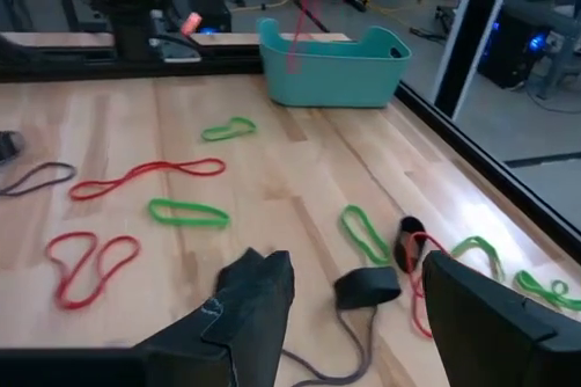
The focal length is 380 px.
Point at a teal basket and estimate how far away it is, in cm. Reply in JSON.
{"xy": [344, 74], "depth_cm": 48.9}
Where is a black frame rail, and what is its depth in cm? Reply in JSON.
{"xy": [71, 64], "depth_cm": 49.0}
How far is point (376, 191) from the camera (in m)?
0.400
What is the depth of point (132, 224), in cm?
32.2
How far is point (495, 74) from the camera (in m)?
2.939
